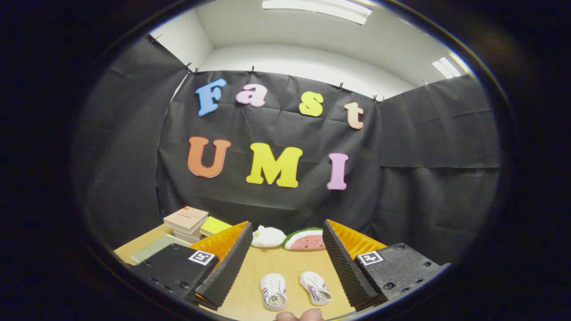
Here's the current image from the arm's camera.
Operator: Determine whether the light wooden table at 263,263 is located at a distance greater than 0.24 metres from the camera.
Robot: yes
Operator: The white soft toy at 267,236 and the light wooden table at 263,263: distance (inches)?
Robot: ~6.7 inches
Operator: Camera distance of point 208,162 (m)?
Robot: Looks like 0.847 metres.
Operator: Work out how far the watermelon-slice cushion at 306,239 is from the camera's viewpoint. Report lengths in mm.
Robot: Looks like 620 millimetres.
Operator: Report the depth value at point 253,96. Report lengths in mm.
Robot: I'd say 962 millimetres.
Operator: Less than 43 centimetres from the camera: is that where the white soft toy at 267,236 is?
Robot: no
